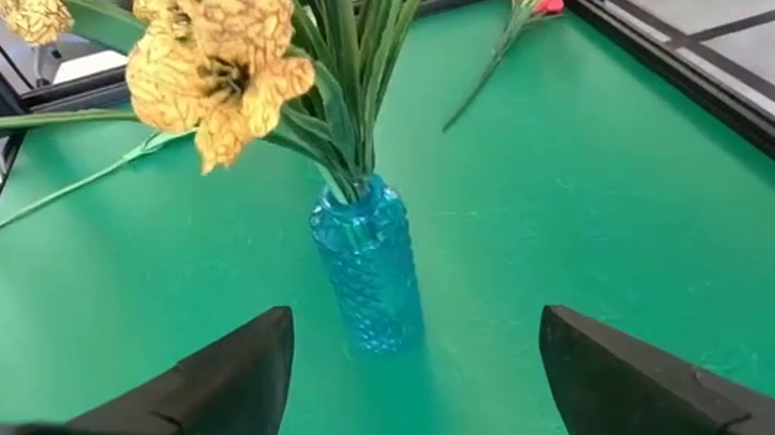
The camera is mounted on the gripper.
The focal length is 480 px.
Is the blue vase at a distance of less than 170 millimetres from the tips of the gripper fingers? -> yes
